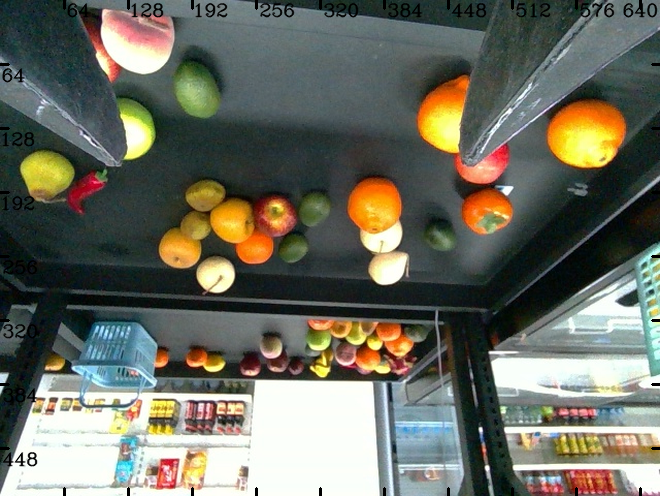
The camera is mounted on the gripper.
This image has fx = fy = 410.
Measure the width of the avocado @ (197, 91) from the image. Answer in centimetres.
5.4 centimetres.
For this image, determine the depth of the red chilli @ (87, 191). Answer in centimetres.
72.0 centimetres.
